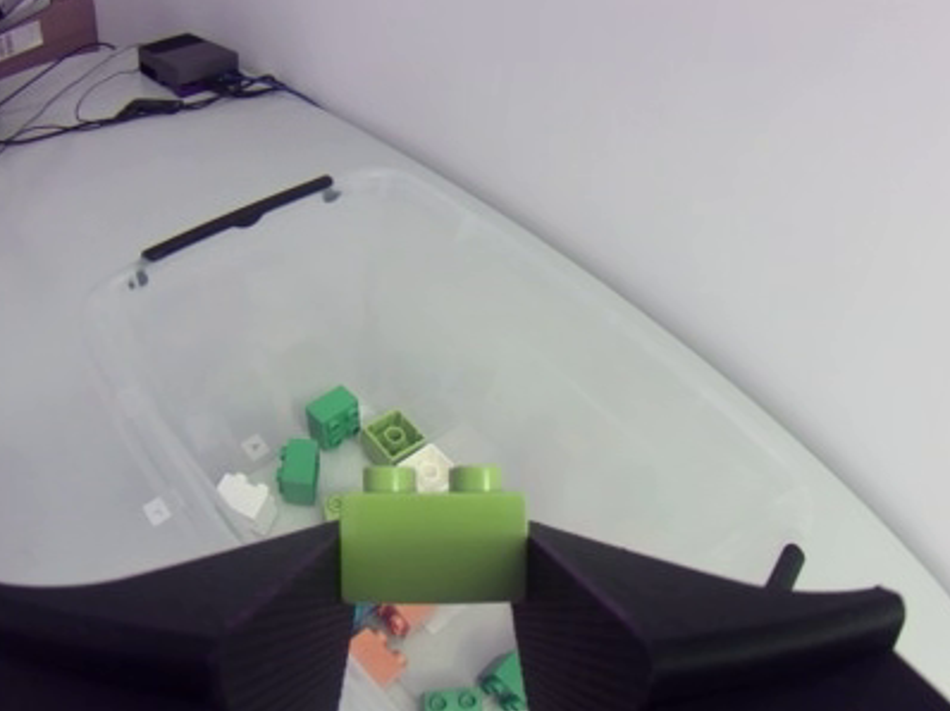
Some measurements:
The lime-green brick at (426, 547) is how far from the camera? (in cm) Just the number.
9.1
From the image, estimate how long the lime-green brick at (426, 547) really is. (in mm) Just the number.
32
